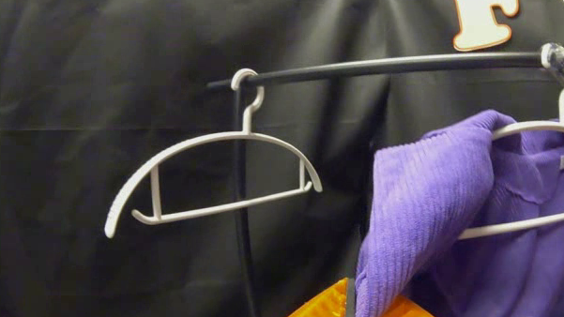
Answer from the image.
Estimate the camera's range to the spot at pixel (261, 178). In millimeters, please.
Its depth is about 692 mm.
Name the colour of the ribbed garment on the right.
The ribbed garment is purple.
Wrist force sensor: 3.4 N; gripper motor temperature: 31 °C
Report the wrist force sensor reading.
3.4 N
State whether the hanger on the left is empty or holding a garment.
The hanger on the left is empty.
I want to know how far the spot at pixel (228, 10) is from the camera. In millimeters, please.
644 mm.
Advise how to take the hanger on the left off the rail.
Grip it near the neck and lift the hook up and clear of the rail before pulling it away.
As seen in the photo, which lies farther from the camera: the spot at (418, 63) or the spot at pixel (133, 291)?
The spot at pixel (133, 291).
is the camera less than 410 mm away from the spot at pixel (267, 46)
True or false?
False
